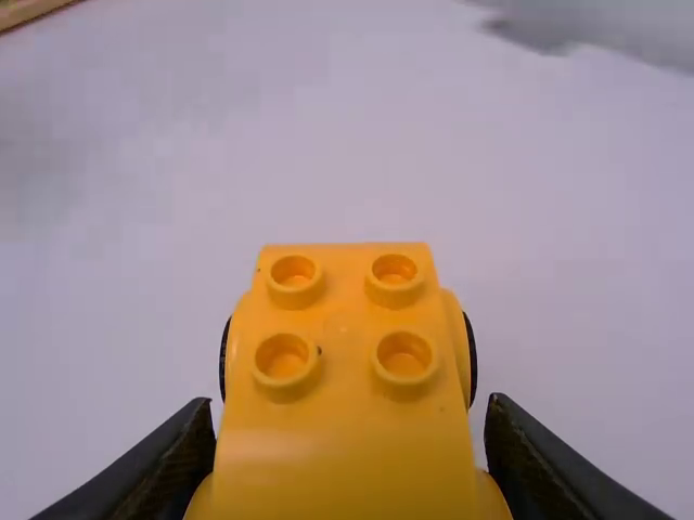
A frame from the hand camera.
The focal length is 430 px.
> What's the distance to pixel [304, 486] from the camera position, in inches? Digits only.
2.2
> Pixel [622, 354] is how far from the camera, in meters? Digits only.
0.176
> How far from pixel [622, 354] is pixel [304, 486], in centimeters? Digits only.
17.0
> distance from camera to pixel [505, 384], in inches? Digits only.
6.8
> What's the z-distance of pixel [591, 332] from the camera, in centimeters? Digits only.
18.3
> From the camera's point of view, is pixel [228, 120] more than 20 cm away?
yes
